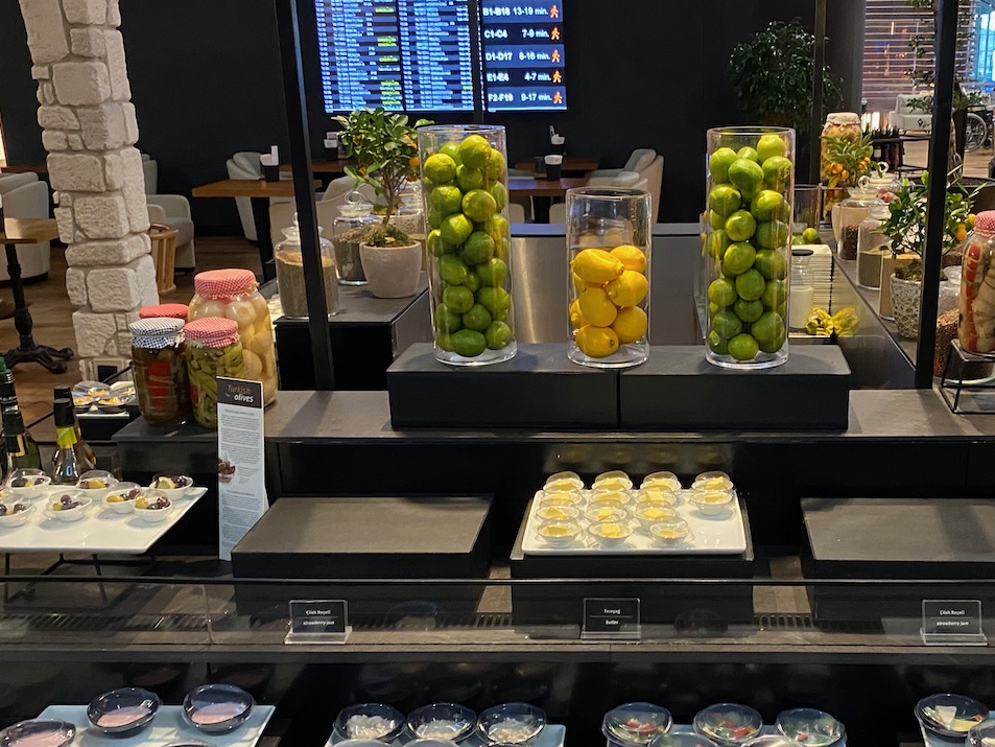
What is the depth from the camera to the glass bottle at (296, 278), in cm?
283.2
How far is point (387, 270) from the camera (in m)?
2.934
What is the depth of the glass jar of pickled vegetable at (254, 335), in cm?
223.0
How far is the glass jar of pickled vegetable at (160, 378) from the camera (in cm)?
216.8
